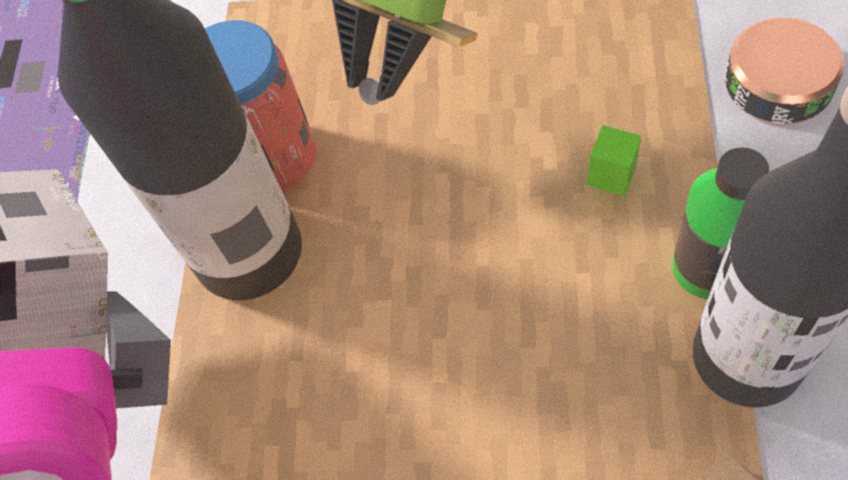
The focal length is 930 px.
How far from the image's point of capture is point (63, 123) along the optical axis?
164.5 centimetres

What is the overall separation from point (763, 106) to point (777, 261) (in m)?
0.29

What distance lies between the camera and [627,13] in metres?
0.80

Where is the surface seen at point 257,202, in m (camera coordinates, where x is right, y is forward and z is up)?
(-0.112, 0.625, 0.025)

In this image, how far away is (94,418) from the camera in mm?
425

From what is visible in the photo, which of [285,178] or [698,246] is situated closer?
[698,246]

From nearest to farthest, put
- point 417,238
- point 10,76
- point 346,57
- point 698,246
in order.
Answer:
point 698,246 → point 346,57 → point 417,238 → point 10,76

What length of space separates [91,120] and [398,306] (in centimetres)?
26.9

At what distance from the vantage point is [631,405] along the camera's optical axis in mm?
636

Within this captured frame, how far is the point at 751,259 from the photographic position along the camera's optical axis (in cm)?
48.4

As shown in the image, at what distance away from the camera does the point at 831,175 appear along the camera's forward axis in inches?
16.64

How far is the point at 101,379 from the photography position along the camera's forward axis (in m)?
0.45

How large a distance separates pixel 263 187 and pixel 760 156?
1.049 feet

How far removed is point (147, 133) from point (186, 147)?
0.03 meters

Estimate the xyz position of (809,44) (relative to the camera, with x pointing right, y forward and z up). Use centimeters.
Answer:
(30.0, 72.3, 15.2)

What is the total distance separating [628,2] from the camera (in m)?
0.81

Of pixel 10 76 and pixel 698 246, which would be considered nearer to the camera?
pixel 698 246
